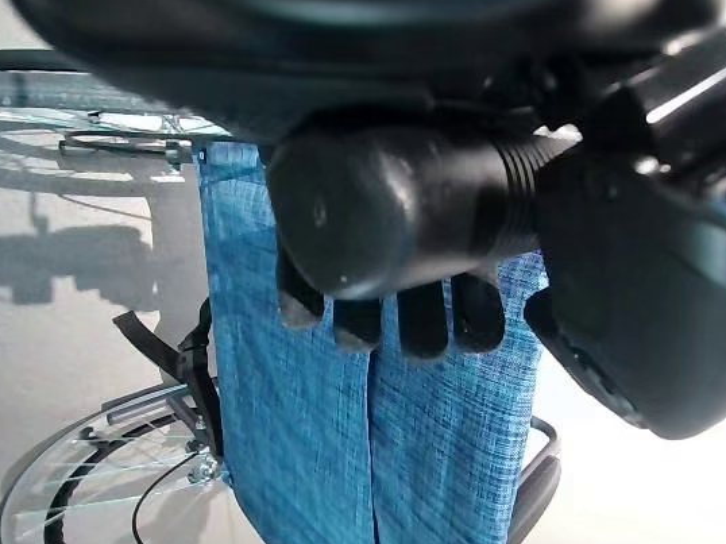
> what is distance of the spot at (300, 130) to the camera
Roughly 2.8in.
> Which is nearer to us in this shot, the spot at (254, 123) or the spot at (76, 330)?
The spot at (254, 123).
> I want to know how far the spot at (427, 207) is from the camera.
Roughly 2.5in.
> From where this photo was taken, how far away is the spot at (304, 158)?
Roughly 2.8in.
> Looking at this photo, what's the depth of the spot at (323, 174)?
Roughly 2.7in.
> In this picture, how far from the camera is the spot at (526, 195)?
Roughly 2.9in.
